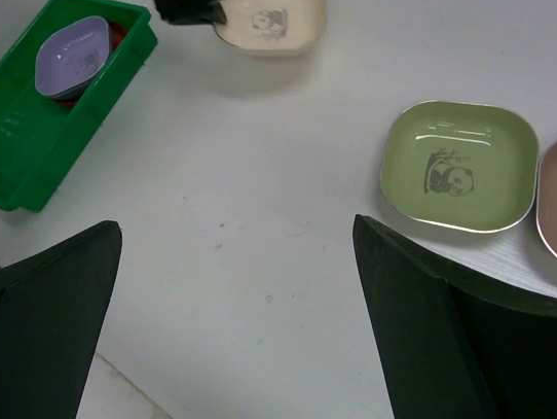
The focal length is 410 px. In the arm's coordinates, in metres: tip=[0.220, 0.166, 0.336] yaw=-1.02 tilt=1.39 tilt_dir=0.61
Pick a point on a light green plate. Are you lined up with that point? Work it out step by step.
Light green plate: at (459, 161)
Going straight down, the gripper lands at: (339, 336)
Error right in the picture ~ 0.150 m
Error up in the picture ~ 0.171 m
Picture right, in the arm's axes = (cos(yaw), sin(yaw)) = (cos(-1.02), sin(-1.02)) = (0.523, -0.852)
Picture up, in the arm's axes = (-sin(yaw), cos(yaw)) = (0.852, 0.523)
Move = error right * picture right + error up * picture up = 0.150 * (0.523, -0.852) + 0.171 * (0.852, 0.523) = (0.224, -0.038) m
Target = tip + move = (0.220, 0.166) + (0.224, -0.038) = (0.444, 0.128) m
Distance to move = sqrt(0.224**2 + (-0.038)**2) = 0.227 m
Lined up (within 0.02 m)? 0.227 >= 0.02, so no
